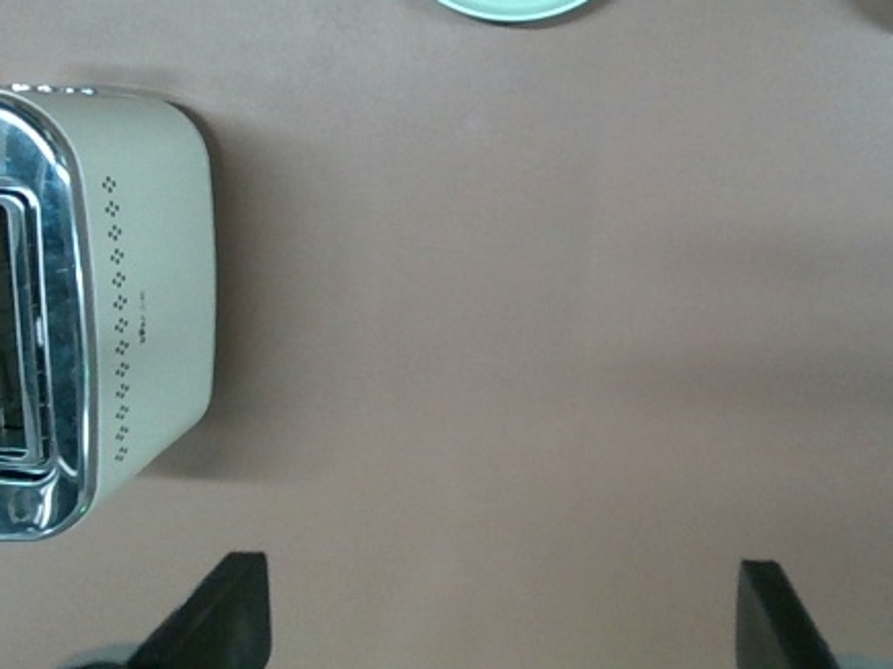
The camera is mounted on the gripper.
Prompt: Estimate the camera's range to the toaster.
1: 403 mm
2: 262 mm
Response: 1

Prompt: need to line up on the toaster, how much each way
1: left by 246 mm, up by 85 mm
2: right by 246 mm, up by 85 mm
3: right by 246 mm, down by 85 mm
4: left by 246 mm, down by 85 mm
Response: 1

